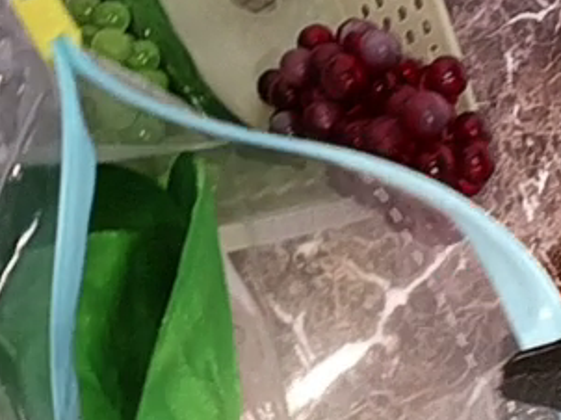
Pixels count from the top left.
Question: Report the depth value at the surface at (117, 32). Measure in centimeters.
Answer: 28

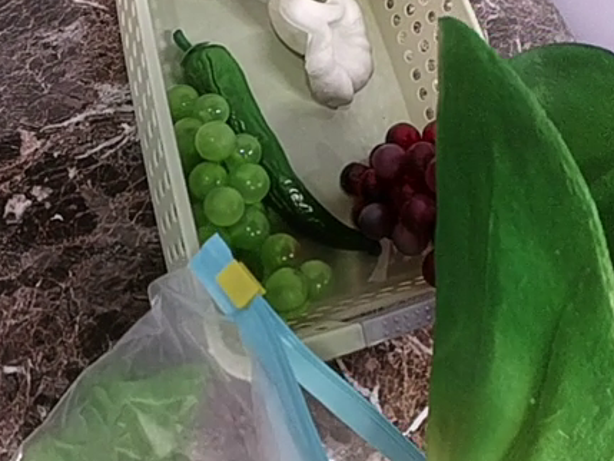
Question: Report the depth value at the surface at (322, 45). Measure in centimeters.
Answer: 27

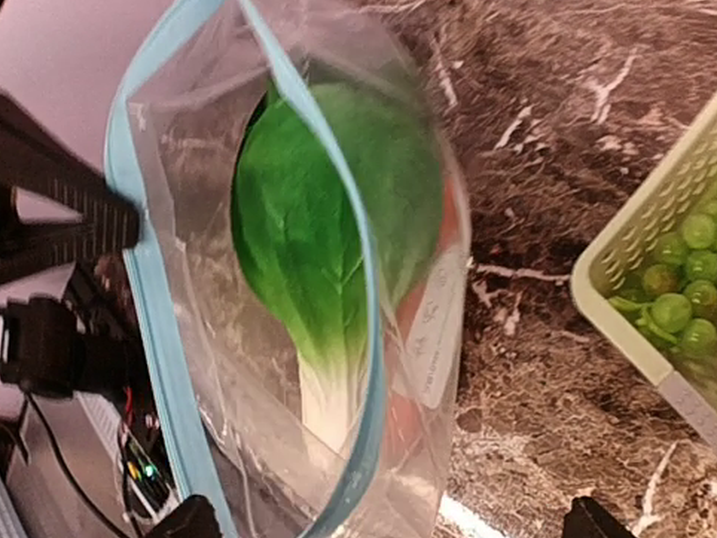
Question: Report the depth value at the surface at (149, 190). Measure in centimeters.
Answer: 16

